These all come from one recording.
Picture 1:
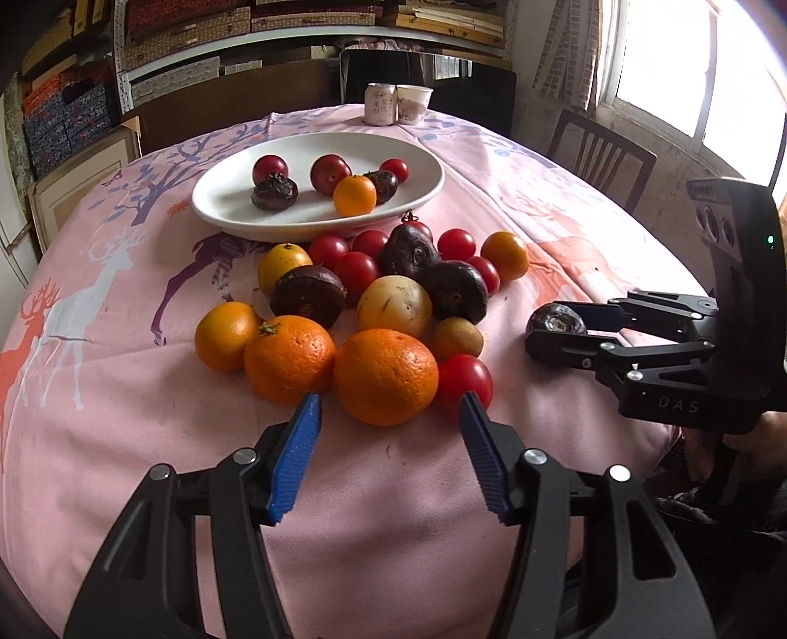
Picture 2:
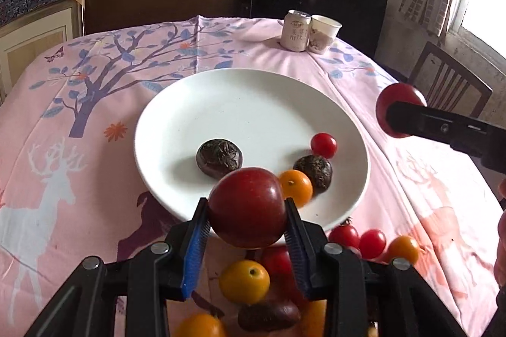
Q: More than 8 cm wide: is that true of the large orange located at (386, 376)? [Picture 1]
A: nope
